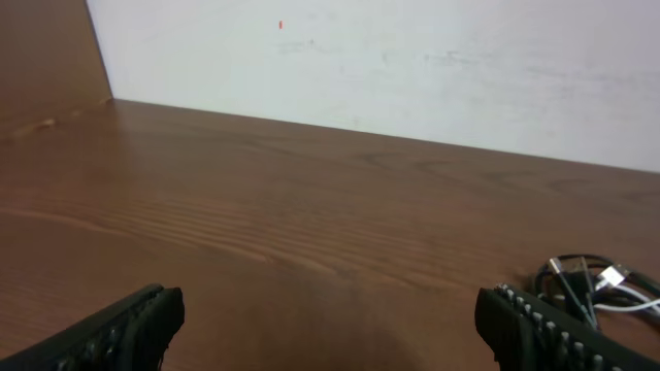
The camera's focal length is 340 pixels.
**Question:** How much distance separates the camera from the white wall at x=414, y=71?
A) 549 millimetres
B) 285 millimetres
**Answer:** A

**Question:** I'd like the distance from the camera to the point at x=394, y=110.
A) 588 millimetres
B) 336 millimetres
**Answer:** A

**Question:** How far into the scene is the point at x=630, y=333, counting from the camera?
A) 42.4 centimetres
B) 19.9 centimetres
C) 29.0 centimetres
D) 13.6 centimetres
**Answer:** C

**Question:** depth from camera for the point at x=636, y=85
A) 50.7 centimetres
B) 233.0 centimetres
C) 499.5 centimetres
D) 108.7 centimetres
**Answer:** A

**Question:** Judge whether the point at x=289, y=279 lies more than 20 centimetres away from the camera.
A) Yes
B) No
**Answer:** A

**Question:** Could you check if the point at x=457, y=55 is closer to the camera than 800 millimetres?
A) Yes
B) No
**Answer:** A

